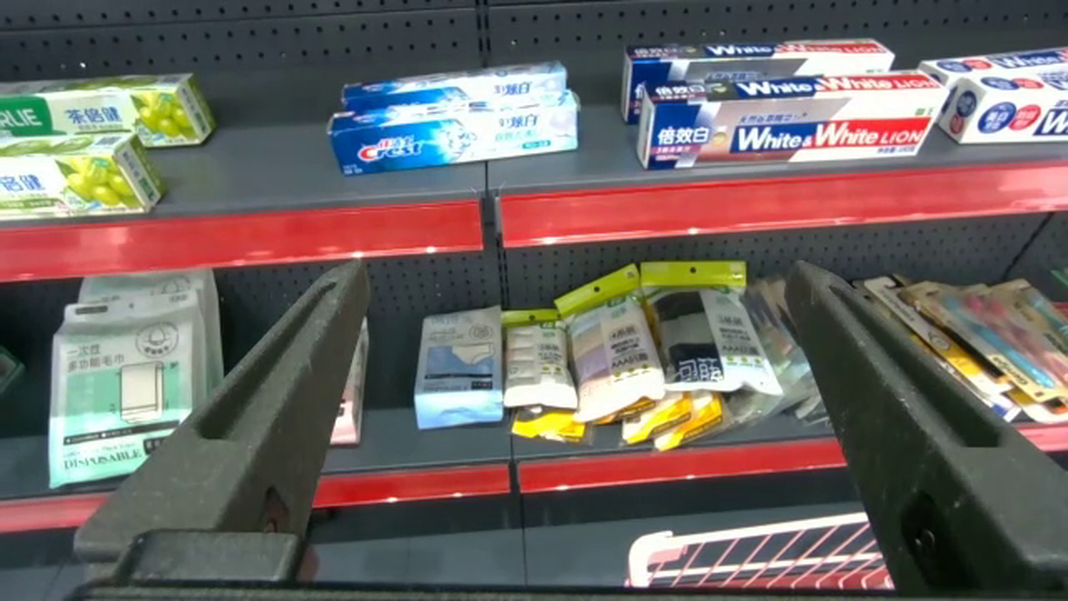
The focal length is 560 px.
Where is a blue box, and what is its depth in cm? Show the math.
Pixel: (409, 136)
Edges: (332, 145), (576, 117)
Size in the image = √((576 − 332)² + (145 − 117)²) = 246 px
Real size ≈ 19.4 cm
Distance from the camera = focal length × real size / size in the image = 560 × 19.4 / 246 = 44.2 cm
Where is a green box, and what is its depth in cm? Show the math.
Pixel: (72, 176)
Edges: (78, 136), (83, 214)
Size in the image = √((83 − 78)² + (214 − 136)²) = 78 px
Real size ≈ 5.6 cm
Distance from the camera = focal length × real size / size in the image = 560 × 5.6 / 78 = 40.2 cm
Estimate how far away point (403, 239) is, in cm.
42.8
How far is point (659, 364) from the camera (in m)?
0.739
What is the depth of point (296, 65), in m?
0.633
